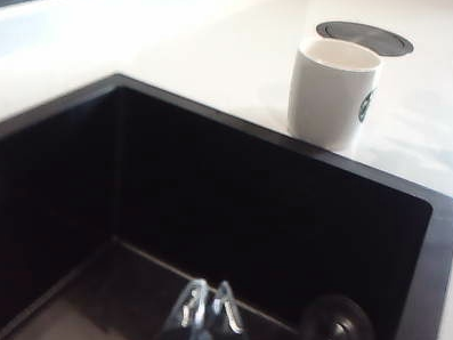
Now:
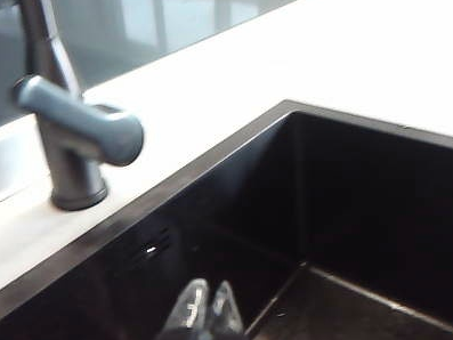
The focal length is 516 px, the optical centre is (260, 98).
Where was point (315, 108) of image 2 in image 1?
[141, 85]
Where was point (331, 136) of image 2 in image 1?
[154, 115]
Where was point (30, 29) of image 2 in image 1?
out of view
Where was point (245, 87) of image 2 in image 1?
[80, 56]
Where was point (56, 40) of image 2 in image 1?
out of view
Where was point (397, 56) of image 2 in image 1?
[239, 47]
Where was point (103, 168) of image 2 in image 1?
out of view
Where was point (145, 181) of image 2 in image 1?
out of view
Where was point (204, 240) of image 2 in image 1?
out of view
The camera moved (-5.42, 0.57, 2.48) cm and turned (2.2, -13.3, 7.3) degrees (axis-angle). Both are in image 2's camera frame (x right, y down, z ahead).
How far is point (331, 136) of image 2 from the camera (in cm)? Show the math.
Match in image 1: (154, 115)
Lens distortion: small
Corrected for the turn = (154, 115) rotated by (-2.2, 13.3, -7.3) degrees = (279, 140)
Shift in x = 279 - 331 = -52 px
Pixels from centre = 279 - 260 = 19 px
Depth = (focal length · move right - pixels from centre · move ahead) / shift = (516 · (-5.42) - 19 · 2.48) / (-52) = (-2796.72 - 47.12) / (-52) = -2843.84 / (-52) = 54.7 cm
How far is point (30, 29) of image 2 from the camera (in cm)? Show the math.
Match in image 1: out of view, so can't triangulate
Estimated depth ≈ 37.8 cm
